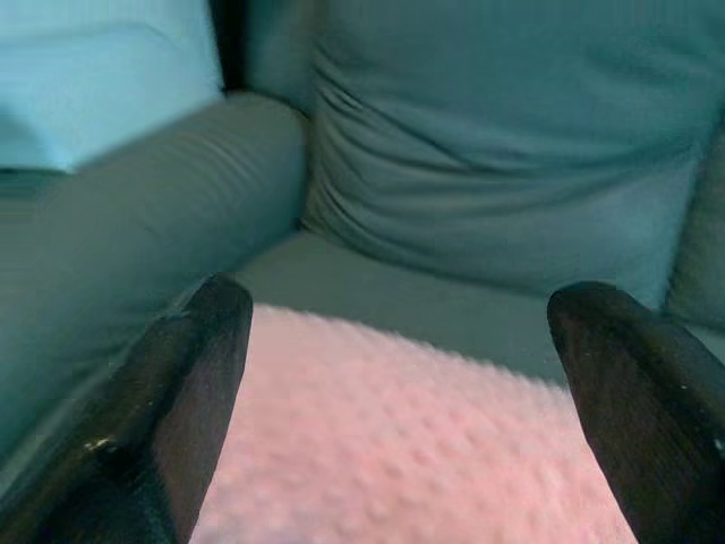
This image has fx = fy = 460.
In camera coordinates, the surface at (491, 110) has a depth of 522 millimeters.
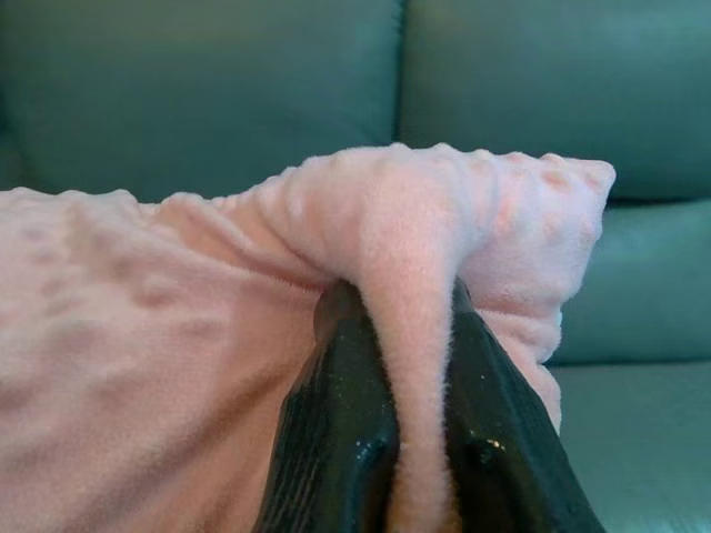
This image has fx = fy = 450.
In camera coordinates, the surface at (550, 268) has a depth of 116 millimeters.
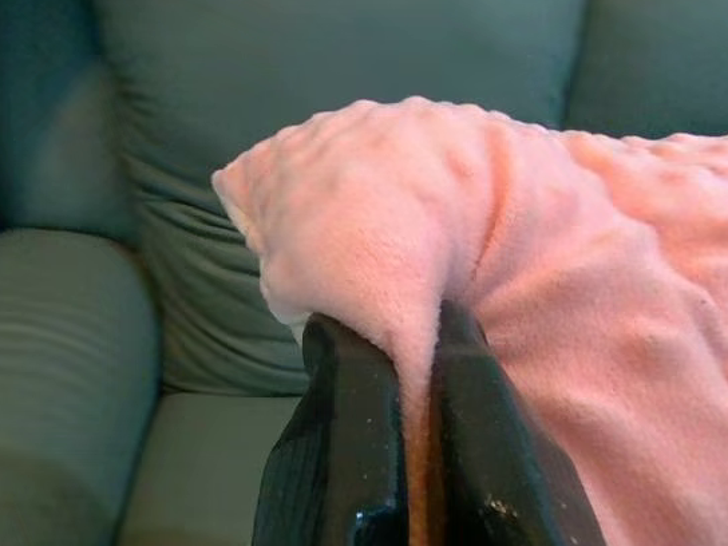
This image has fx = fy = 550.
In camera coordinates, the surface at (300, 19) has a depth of 507 millimeters.
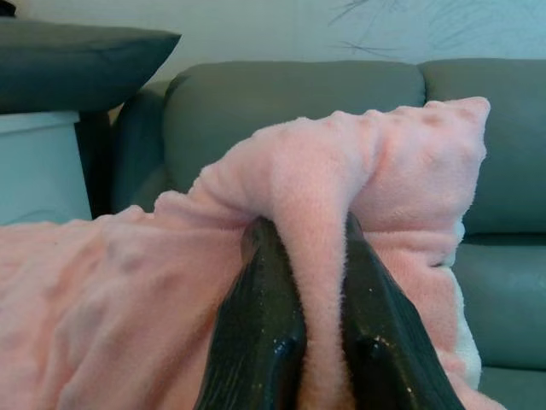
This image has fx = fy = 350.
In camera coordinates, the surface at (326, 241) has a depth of 67 millimeters.
